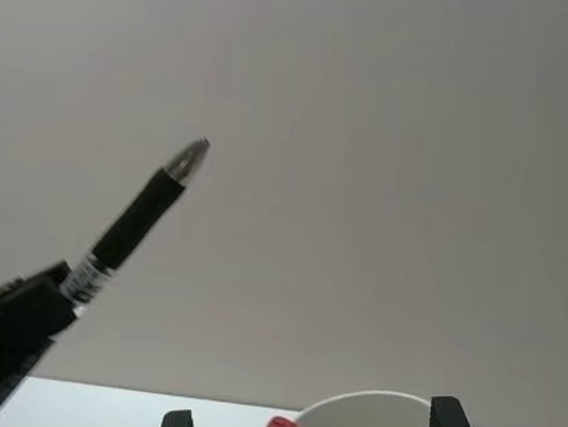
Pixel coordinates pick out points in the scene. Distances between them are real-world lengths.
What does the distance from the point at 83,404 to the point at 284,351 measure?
0.247 metres

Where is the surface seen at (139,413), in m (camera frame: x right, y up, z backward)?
(-0.146, -0.202, -0.570)

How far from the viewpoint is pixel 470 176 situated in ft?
1.289

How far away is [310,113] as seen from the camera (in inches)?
17.18

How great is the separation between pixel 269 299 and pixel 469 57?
25.4cm

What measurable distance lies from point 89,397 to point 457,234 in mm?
435

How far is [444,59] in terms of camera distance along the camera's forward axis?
1.249 feet

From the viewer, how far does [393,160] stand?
41.6 centimetres

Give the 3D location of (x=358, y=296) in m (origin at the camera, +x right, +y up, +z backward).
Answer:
(0.060, -0.067, -0.461)

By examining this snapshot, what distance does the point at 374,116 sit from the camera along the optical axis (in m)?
0.414

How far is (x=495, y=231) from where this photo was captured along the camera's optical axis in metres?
0.395

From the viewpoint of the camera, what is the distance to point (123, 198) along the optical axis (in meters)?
0.548

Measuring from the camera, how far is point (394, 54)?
0.395 m

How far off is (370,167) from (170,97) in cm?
18.3

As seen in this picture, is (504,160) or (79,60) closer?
(504,160)

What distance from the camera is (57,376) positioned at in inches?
26.96

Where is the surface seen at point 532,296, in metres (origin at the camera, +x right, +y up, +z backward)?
(0.174, -0.058, -0.395)

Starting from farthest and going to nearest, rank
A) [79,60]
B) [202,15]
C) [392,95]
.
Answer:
[79,60]
[202,15]
[392,95]

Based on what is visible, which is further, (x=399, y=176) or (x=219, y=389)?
(x=219, y=389)

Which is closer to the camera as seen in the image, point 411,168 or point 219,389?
point 411,168

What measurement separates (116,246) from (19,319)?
4.3cm

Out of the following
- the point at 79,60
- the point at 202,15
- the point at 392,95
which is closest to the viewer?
the point at 392,95
